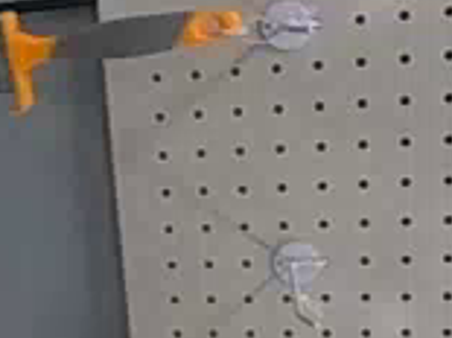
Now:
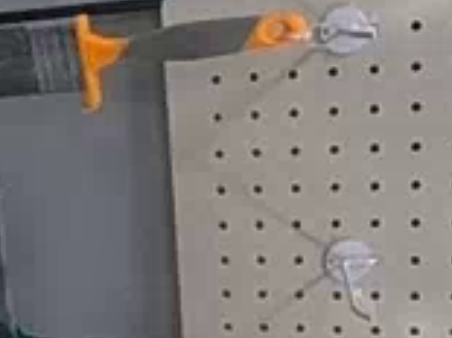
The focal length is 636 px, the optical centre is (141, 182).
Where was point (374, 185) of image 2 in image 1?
[322, 184]
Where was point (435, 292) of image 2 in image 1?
[386, 293]
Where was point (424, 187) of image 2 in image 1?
[372, 186]
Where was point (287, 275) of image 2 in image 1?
[235, 279]
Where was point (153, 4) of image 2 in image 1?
[87, 0]
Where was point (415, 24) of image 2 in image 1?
[358, 18]
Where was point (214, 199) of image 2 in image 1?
[158, 202]
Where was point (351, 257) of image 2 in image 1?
[300, 260]
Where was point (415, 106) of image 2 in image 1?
[361, 103]
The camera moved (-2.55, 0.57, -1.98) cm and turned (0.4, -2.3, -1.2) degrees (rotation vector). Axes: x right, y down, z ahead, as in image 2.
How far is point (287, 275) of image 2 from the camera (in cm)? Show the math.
Same point in image 1: (235, 279)
Lens distortion: small
Corrected for the turn = (235, 279) rotated by (-0.4, 2.3, 1.2) degrees = (259, 286)
Parallax in x = 259 − 287 = -28 px
Pixels from centre = 259 − 141 = 118 px
Depth = (focal length × move right − pixels from centre × move ahead) ÷ parallax = (636 × (-2.55) − 118 × (-1.98)) ÷ (-28) = (-1621.8 − (-233.64)) ÷ (-28) = -1388.16 ÷ (-28) = 49.6 cm
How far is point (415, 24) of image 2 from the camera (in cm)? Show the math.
Same point in image 1: (358, 18)
Lens distortion: small
Corrected for the turn = (358, 18) rotated by (-0.4, 2.3, 1.2) degrees = (390, 25)
Parallax in x = 390 − 415 = -25 px
Pixels from centre = 390 − 141 = 249 px
Depth = (focal length × move right − pixels from centre × move ahead) ÷ parallax = (636 × (-2.55) − 249 × (-1.98)) ÷ (-25) = (-1621.8 − (-493.02)) ÷ (-25) = -1128.78 ÷ (-25) = 45.2 cm
